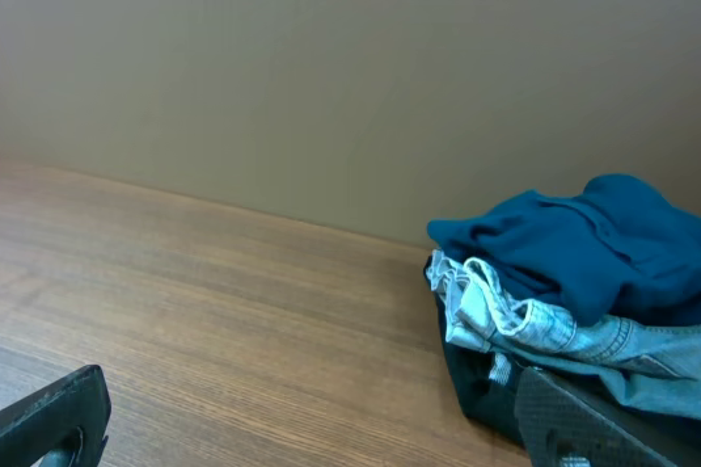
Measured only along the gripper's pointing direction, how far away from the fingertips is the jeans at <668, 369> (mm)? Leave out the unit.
185
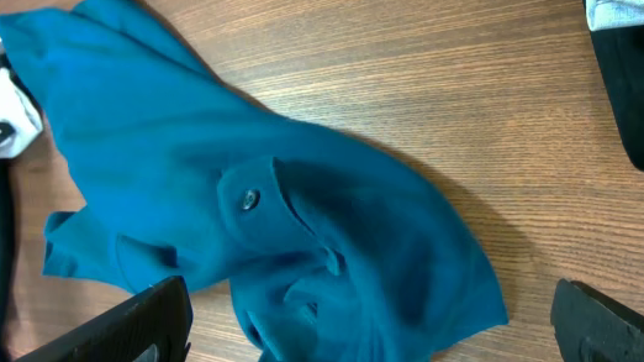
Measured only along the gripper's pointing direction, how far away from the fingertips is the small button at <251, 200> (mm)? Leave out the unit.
100
